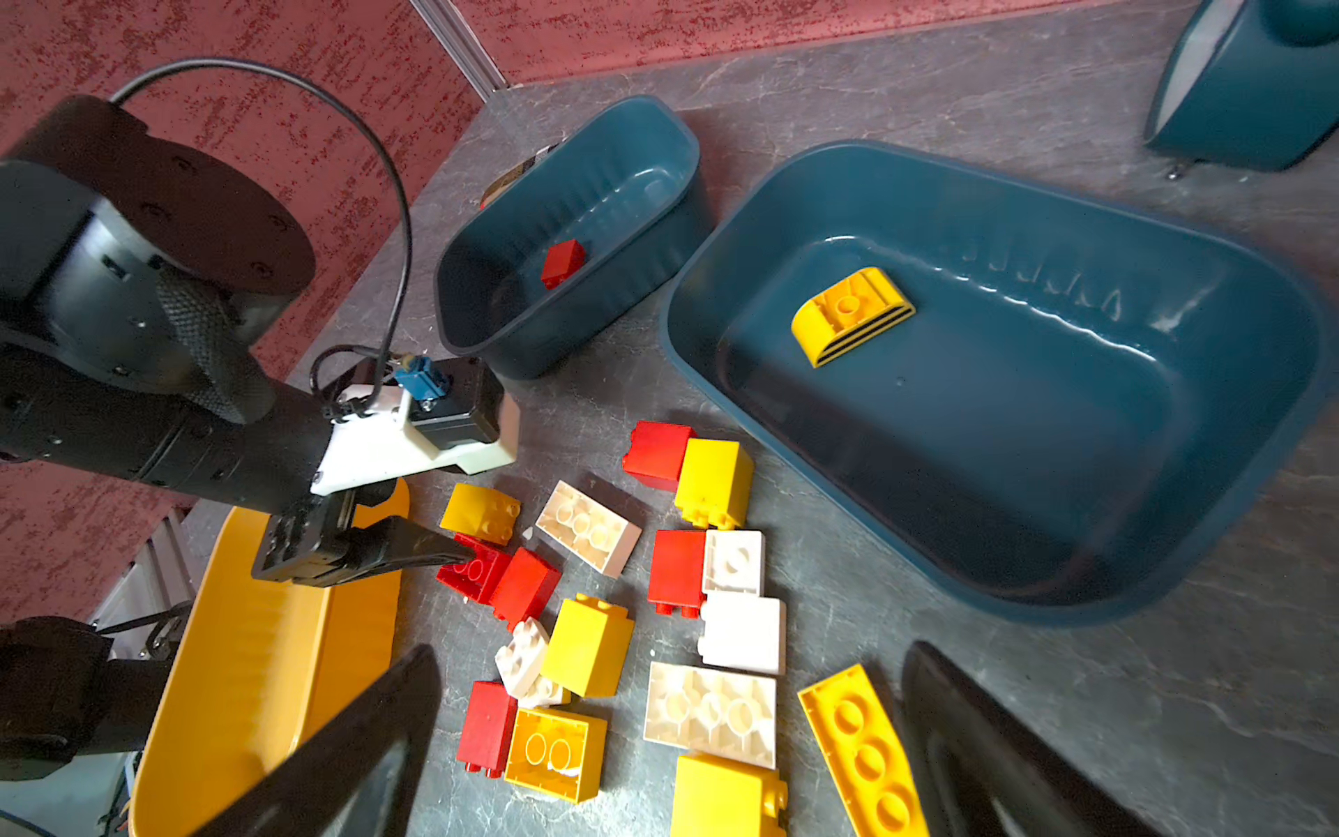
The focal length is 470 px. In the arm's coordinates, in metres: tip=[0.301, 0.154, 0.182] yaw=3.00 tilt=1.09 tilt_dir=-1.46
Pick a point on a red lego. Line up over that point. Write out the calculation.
Red lego: pixel (653, 463)
Going straight down, the gripper lands at: (804, 698)
Gap right in the picture ≈ -0.066 m
Gap up in the picture ≈ 0.115 m
Picture right, in the arm's axes = (cos(yaw), sin(yaw)) = (cos(3.00), sin(3.00)) = (-0.990, 0.141)
Picture up, in the arm's axes = (-sin(yaw), cos(yaw)) = (-0.141, -0.990)
Move = gap right * picture right + gap up * picture up = -0.066 * (-0.990, 0.141) + 0.115 * (-0.141, -0.990) = (0.049, -0.123) m
New position = tip + move = (0.301, 0.154) + (0.049, -0.123) = (0.350, 0.031) m
Distance to move = sqrt(0.049^2 + (-0.123)^2) = 0.132 m
Lined up to begin with (within 0.02 m)? 0.132 >= 0.02, so no
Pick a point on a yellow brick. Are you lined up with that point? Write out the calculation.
Yellow brick: pixel (593, 632)
Going straight down, the gripper lands at: (804, 698)
Gap right in the picture ≈ -0.103 m
Gap up in the picture ≈ 0.031 m
Picture right, in the arm's axes = (cos(yaw), sin(yaw)) = (cos(3.00), sin(3.00)) = (-0.990, 0.141)
Picture up, in the arm's axes = (-sin(yaw), cos(yaw)) = (-0.141, -0.990)
Move = gap right * picture right + gap up * picture up = -0.103 * (-0.990, 0.141) + 0.031 * (-0.141, -0.990) = (0.098, -0.045) m
New position = tip + move = (0.301, 0.154) + (0.098, -0.045) = (0.399, 0.109) m
Distance to move = sqrt(0.098^2 + (-0.045)^2) = 0.108 m
Lined up (within 0.02 m)? 0.108 >= 0.02, so no
